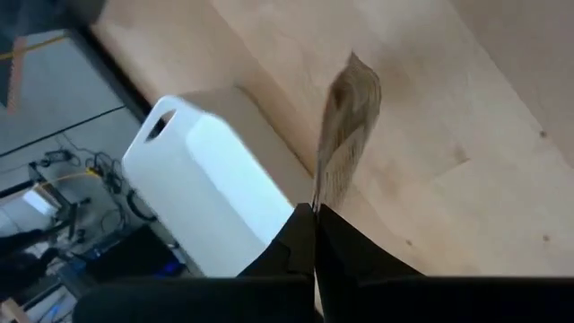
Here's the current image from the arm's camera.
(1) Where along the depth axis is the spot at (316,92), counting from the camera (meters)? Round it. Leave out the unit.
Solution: 0.25
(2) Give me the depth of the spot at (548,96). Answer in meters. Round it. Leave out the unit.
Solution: 0.18
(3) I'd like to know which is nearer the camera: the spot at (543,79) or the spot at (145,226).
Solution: spot at (543,79)
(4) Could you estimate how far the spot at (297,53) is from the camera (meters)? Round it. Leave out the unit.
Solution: 0.25
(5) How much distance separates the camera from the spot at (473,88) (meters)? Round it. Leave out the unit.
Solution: 0.20
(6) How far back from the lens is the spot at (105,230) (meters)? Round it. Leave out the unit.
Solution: 2.53
